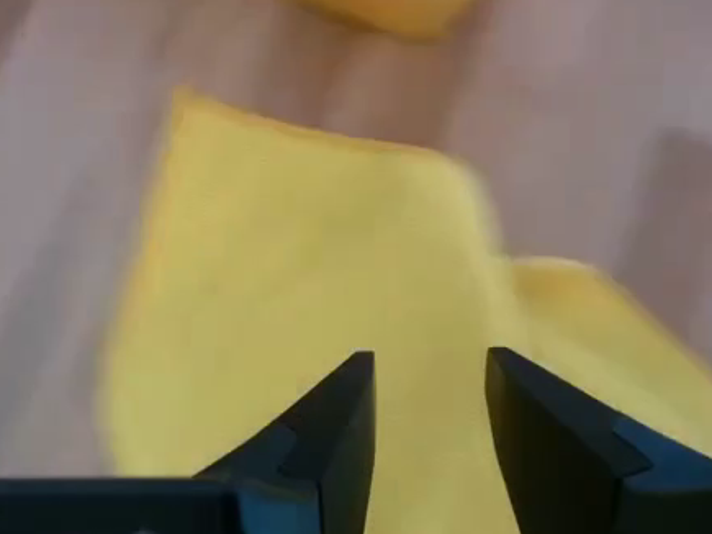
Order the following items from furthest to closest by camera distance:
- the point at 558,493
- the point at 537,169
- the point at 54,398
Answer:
1. the point at 537,169
2. the point at 54,398
3. the point at 558,493

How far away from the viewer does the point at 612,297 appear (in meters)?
0.22

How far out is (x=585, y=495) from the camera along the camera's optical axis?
6.3cm

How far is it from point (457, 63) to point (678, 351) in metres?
0.15

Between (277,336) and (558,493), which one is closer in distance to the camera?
(558,493)

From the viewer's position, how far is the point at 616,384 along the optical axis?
21.4 cm

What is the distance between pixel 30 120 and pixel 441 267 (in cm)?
17.1

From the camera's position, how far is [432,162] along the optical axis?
8.54 inches

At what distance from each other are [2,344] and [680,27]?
1.032ft

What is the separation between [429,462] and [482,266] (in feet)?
0.26

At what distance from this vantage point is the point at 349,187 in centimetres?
21.3

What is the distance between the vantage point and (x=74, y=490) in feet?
0.12

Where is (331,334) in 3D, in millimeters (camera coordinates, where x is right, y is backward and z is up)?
(-9, -208, -27)

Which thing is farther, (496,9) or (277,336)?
(496,9)

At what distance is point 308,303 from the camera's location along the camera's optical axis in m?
0.21

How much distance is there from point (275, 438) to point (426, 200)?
0.16m

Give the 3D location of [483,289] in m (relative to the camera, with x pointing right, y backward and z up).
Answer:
(0.052, -0.211, -0.009)

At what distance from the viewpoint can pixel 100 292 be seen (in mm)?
207

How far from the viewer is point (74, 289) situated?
20.7 centimetres

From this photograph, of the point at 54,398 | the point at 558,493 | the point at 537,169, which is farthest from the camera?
the point at 537,169

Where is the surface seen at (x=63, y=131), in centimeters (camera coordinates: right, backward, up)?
(-11.5, -21.3, 5.3)

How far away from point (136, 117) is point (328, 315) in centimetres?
11.0

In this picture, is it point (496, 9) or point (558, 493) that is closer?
point (558, 493)
